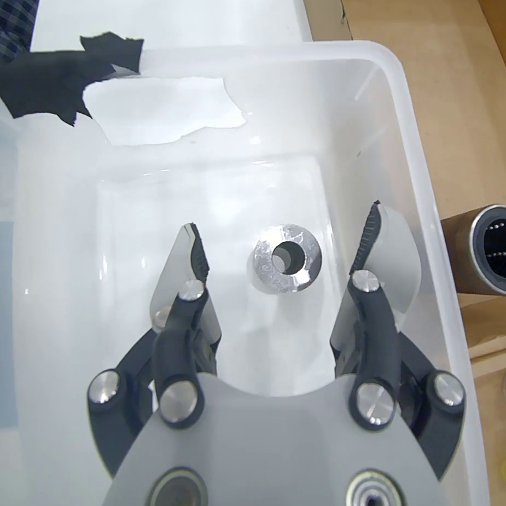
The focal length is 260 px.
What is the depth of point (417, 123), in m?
0.224
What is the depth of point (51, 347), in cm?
16.4
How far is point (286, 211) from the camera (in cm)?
20.1
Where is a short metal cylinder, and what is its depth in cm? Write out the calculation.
Pixel: (493, 244)
Opposite edges: (485, 207), (505, 295)
Span in pixels = √((505 - 485)² + (295 - 207)²) = 90 px
Physical span ≈ 4.9 cm
Depth = focal length × physical span / span in pixels = 260 × 4.9 / 90 = 14.2 cm
